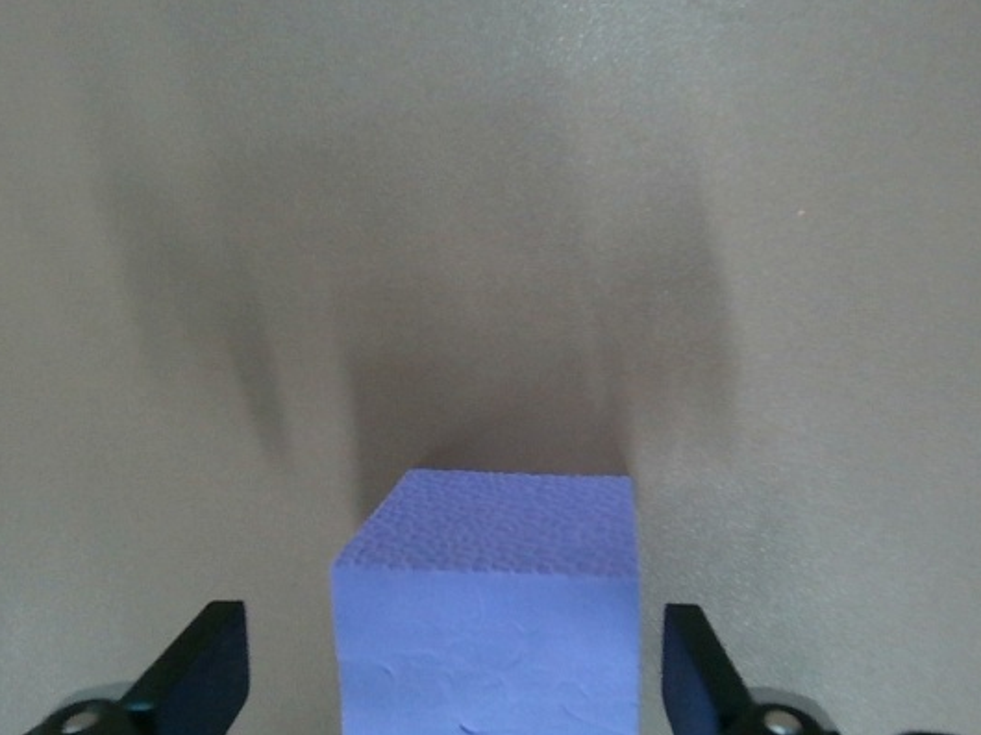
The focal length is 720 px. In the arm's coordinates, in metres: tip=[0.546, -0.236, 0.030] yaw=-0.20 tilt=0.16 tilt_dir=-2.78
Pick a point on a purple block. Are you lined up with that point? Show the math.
Purple block: at (485, 665)
Spot straight below the gripper: (454, 645)
Offset right in the picture ≈ 0.011 m
Offset up in the picture ≈ 0.010 m (as if seen from straight overhead; perspective puts the point's pixel below the landing spot)
Picture right, in the arm's axes = (cos(yaw), sin(yaw)) = (cos(-0.20), sin(-0.20)) = (0.980, -0.199)
Picture up, in the arm's axes = (-sin(yaw), cos(yaw)) = (0.199, 0.980)
Move = offset right × picture right + offset up × picture up = 0.011 × (0.980, -0.199) + 0.010 × (0.199, 0.980) = (0.013, 0.008) m
Target = tip + move = (0.546, -0.236) + (0.013, 0.008) = (0.559, -0.228) m
Length of the move = √(0.013² + 0.008²) = 0.015 m
Lined up (within 0.02 m)? 0.015 < 0.02, so yes
